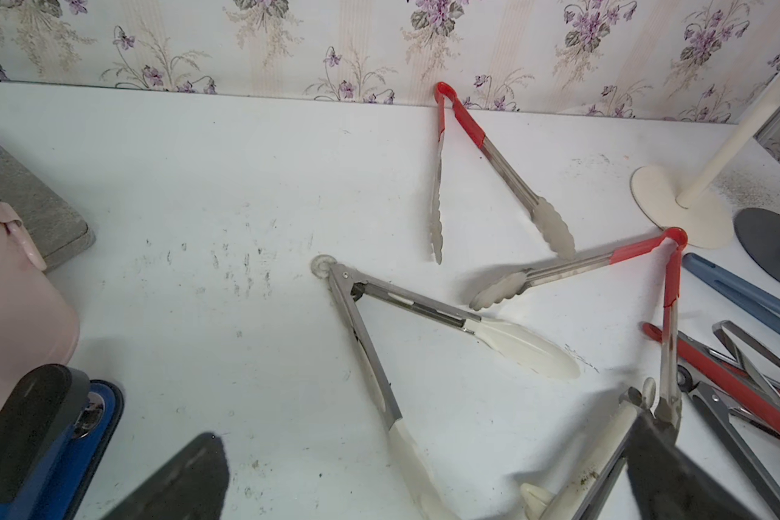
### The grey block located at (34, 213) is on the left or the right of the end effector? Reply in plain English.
The lateral correction needed for the grey block located at (34, 213) is to the left.

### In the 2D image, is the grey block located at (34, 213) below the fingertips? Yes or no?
No.

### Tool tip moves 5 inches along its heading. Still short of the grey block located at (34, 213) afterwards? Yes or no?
Yes

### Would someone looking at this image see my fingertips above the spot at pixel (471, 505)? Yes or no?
Yes.

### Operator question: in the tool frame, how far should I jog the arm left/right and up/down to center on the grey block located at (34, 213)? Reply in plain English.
In the tool frame, pointing the fingers straight at the grey block located at (34, 213) calls for a shift of 12.2 inches left and 2.1 inches down.

